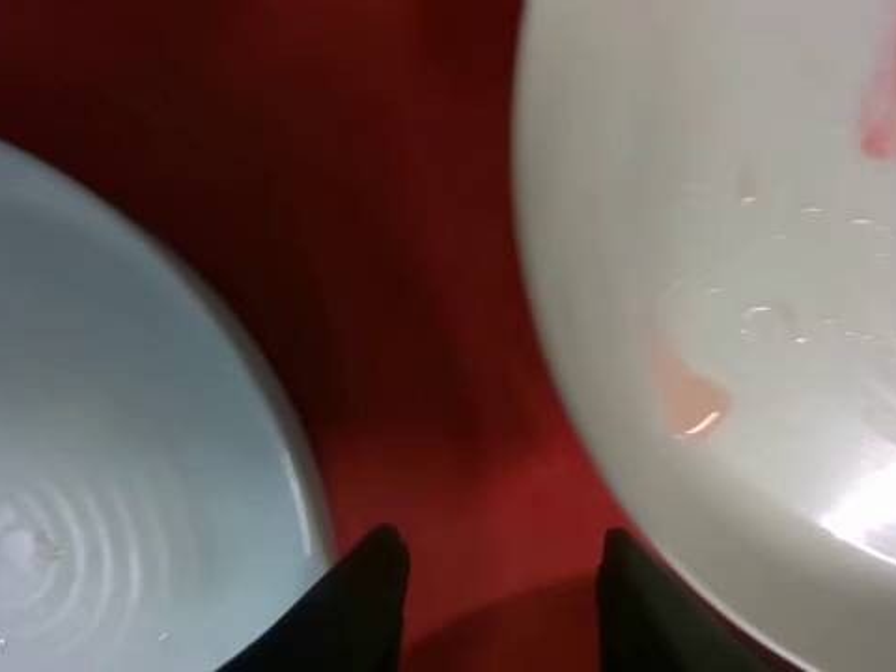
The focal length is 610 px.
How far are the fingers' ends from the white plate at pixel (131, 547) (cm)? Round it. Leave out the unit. 9
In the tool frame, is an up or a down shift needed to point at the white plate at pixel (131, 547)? down
